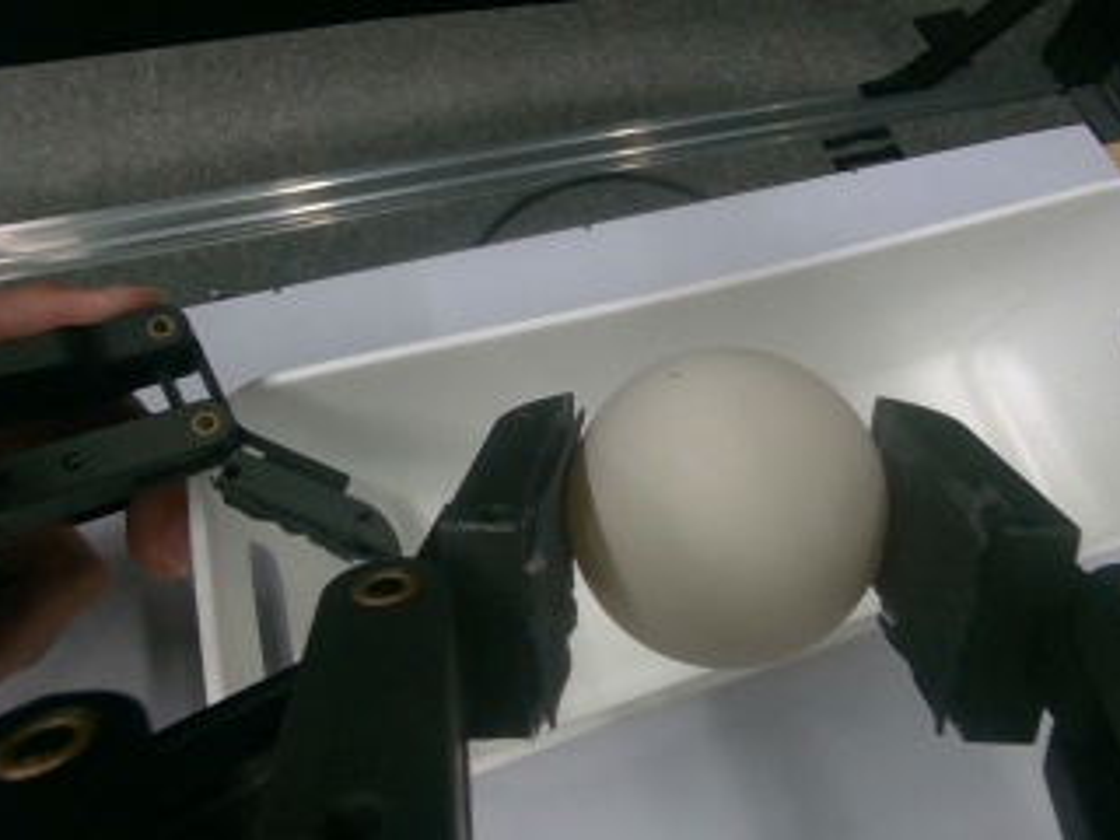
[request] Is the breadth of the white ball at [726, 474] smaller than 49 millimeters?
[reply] Yes.
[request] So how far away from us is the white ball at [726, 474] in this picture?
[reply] Roughly 0.08 meters from the viewpoint.
